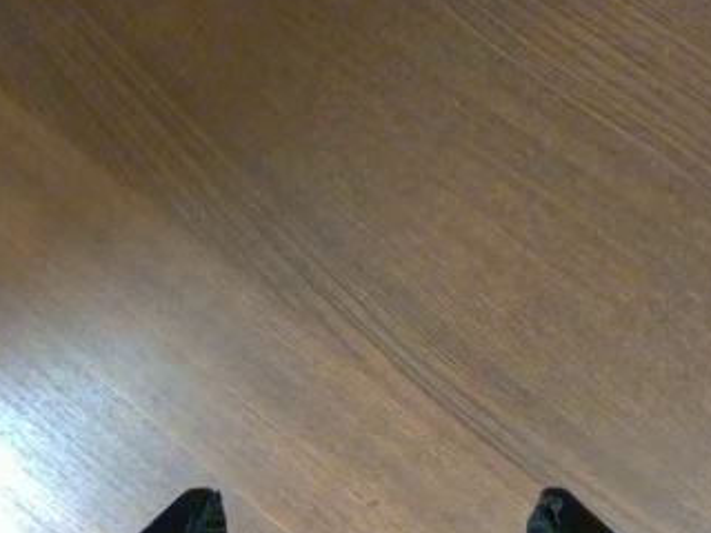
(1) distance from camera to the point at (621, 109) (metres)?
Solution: 0.344 m
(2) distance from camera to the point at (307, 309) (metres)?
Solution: 0.385 m
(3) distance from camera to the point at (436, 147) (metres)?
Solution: 0.366 m
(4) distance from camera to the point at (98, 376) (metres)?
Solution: 0.417 m
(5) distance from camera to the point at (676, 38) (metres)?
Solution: 0.337 m
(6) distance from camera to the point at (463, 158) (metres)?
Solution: 0.363 m
